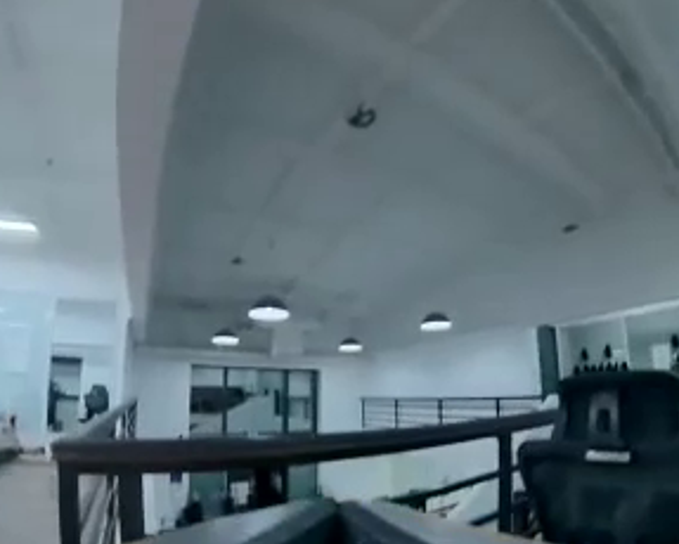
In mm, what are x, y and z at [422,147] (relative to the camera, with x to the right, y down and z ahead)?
(733, -1123, 3128)

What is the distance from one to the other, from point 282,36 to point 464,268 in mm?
3924

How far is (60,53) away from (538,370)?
6.368 meters

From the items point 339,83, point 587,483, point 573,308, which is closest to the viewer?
point 587,483

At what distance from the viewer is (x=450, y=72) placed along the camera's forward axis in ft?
8.008

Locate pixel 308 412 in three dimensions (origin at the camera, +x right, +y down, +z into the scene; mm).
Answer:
(-549, 2479, 5944)

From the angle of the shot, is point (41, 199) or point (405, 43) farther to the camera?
point (41, 199)

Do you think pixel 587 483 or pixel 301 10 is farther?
pixel 301 10

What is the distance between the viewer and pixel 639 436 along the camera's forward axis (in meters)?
0.514

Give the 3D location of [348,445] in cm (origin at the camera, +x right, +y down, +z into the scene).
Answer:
(2.7, 48.5, 92.0)

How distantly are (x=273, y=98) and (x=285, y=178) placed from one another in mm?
897

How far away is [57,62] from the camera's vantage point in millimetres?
2029

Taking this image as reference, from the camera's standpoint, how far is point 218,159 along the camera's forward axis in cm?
307.0

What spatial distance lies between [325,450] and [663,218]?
17.397ft

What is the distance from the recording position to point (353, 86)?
2.555 metres

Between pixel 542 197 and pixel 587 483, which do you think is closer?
pixel 587 483

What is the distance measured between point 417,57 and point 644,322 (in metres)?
5.389

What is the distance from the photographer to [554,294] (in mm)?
4939

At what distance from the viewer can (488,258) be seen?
4.846m

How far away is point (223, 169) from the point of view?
316.8cm

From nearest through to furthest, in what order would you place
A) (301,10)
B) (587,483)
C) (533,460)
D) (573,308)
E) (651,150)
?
(587,483)
(533,460)
(301,10)
(651,150)
(573,308)

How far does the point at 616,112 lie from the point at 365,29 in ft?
7.544

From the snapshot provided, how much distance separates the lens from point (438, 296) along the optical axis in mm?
5662
